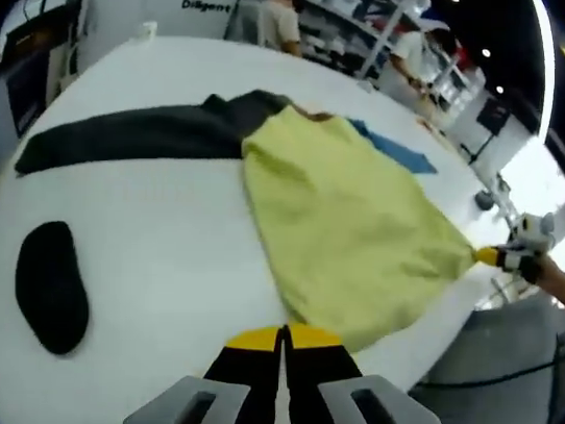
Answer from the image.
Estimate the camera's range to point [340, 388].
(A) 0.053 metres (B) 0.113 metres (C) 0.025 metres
(A) 0.053 metres
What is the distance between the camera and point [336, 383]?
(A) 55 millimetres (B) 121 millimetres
(A) 55 millimetres
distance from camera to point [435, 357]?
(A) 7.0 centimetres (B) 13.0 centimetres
(B) 13.0 centimetres
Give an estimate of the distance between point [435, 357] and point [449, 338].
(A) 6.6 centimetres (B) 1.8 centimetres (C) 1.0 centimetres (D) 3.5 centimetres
(D) 3.5 centimetres
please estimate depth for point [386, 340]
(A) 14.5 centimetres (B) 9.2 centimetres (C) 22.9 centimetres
(A) 14.5 centimetres
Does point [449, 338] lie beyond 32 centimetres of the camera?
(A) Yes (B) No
(B) No
